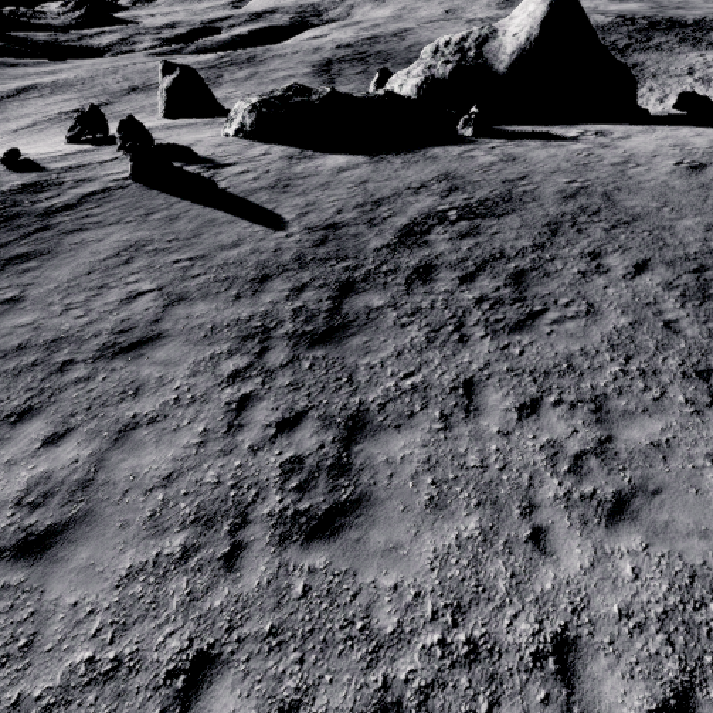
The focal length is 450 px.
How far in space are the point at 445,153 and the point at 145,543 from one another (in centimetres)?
1727

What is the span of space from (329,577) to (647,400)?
605cm

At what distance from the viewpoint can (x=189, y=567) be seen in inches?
241

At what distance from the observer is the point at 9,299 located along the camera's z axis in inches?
428

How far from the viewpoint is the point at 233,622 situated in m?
5.63

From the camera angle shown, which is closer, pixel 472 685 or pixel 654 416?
pixel 472 685

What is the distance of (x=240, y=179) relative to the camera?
16.3 meters

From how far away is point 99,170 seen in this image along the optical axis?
17521mm

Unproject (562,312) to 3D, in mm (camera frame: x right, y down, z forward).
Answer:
(4357, -965, 9902)

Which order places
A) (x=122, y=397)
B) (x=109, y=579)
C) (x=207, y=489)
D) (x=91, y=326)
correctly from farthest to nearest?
(x=91, y=326)
(x=122, y=397)
(x=207, y=489)
(x=109, y=579)

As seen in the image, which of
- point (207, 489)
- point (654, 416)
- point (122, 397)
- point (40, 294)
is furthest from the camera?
point (40, 294)

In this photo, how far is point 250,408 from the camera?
8.17 m

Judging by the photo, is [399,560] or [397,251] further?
[397,251]

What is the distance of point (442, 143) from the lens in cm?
2005

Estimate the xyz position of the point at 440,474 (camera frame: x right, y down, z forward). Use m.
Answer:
(1.25, 1.78, 7.10)

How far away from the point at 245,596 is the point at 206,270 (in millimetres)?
8272

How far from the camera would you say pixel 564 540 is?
630 cm

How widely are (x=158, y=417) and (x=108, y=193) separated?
11.5 m

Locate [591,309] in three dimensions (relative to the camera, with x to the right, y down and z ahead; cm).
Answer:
(499, -103, 993)

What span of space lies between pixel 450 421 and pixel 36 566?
647cm

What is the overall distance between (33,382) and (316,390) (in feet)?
18.8

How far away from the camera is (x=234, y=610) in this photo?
573 centimetres

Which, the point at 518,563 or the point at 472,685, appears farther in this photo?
the point at 518,563
